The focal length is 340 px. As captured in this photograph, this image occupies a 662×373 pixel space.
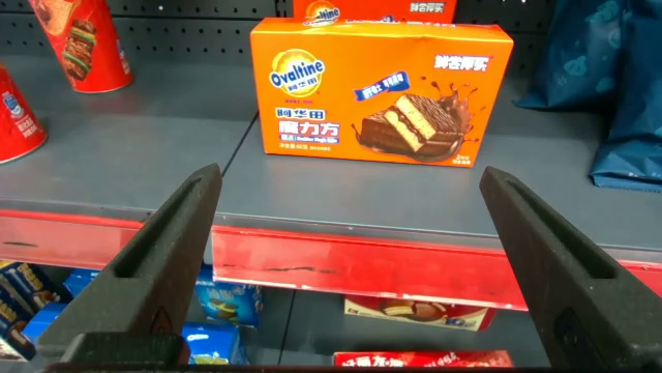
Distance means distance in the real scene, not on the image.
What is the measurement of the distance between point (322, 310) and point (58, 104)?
48.3 cm

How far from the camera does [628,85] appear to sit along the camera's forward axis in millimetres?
274

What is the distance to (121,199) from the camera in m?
0.242

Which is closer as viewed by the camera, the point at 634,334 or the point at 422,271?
the point at 634,334

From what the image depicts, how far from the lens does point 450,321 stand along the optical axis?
58.7 cm

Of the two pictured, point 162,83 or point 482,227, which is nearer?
point 482,227

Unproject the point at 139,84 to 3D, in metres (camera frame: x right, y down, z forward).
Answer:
(-0.227, -0.119, 0.398)

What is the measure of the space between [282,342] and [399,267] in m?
0.423

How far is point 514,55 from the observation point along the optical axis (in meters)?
0.402

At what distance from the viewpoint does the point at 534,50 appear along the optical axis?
15.51 inches

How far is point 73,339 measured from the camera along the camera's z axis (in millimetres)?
60

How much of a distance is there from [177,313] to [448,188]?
0.210 m

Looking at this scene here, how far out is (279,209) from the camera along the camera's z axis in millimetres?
231

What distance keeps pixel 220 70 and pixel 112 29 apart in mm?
119

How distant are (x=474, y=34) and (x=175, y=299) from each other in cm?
22.2

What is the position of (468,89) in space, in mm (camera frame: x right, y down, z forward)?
(92, -65, 230)

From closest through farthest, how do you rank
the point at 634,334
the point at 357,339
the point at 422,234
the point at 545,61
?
the point at 634,334 → the point at 422,234 → the point at 545,61 → the point at 357,339

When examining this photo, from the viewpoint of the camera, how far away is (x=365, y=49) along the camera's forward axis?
21.9 cm

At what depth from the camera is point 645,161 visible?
0.249 m

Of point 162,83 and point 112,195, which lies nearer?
point 112,195

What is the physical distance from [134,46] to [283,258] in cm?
39.8

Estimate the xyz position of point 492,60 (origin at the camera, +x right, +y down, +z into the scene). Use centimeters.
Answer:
(10.3, -8.0, 21.7)

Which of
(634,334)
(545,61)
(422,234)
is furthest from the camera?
(545,61)
